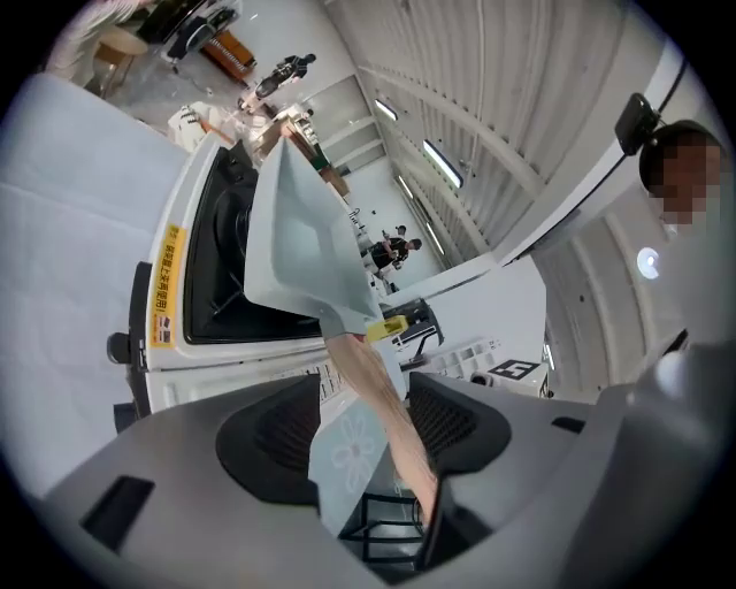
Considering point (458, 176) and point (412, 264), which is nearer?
point (458, 176)

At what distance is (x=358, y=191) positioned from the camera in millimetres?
5383

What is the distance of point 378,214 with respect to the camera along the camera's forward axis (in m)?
5.249

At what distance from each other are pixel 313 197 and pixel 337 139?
612.6 centimetres

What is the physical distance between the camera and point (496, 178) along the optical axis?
5.858ft

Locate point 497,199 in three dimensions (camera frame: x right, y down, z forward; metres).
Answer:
(1.899, -1.337, 2.005)

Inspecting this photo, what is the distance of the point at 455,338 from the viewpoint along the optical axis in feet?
10.503

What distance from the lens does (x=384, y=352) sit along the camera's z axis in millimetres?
701

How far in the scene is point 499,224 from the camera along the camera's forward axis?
7.399 feet

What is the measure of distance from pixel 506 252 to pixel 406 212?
369.7cm

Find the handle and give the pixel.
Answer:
[376, 396]

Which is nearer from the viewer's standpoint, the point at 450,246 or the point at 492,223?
the point at 492,223

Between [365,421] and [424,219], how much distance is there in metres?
5.558

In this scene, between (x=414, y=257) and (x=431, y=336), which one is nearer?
(x=431, y=336)

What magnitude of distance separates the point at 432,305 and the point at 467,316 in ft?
2.458

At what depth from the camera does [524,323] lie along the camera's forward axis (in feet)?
9.331

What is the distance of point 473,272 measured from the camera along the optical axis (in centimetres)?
256.3

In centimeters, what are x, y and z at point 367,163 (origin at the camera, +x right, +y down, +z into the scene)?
(1.6, -451.5, 534.7)
